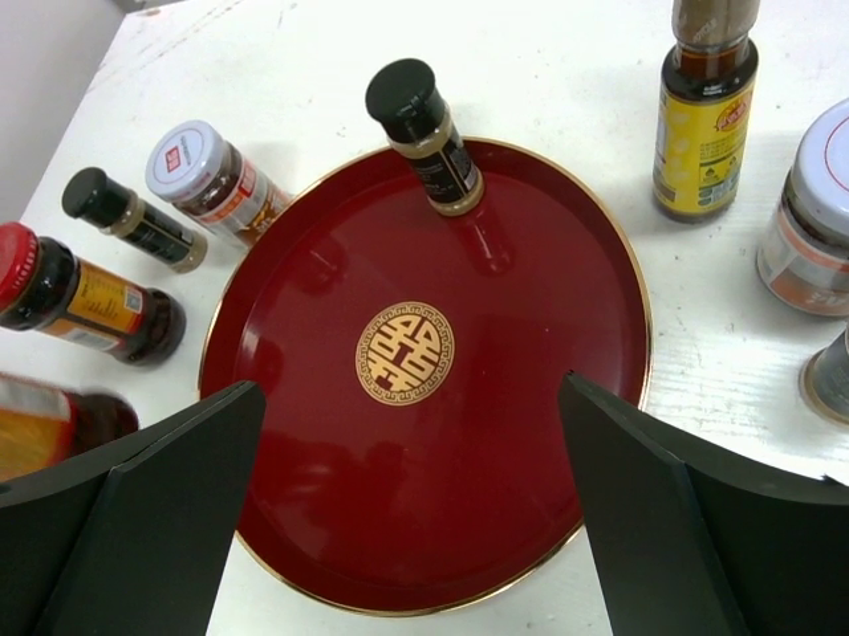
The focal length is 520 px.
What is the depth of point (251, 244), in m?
0.412
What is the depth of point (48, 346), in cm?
49.7
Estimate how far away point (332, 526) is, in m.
0.321
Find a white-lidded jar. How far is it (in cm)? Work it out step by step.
Position in the image: (195, 171)
Edges: (187, 214), (241, 154)
Size in the image = sqrt((241 - 187)^2 + (214 - 154)^2) = 81 px
Real size ≈ 5.7 cm
Depth = focal length * real size / size in the image = 520 * 5.7 / 81 = 36.6 cm
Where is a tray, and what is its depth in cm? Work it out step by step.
Position in the image: (407, 338)
Edges: (312, 595), (527, 151)
Size in the image = sqrt((527 - 312)^2 + (595 - 151)^2) = 493 px
Real size ≈ 29.5 cm
Depth = focal length * real size / size in the image = 520 * 29.5 / 493 = 31.1 cm
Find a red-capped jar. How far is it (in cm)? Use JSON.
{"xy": [57, 294], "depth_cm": 33.9}
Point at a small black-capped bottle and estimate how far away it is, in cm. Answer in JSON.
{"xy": [405, 102], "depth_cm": 27.4}
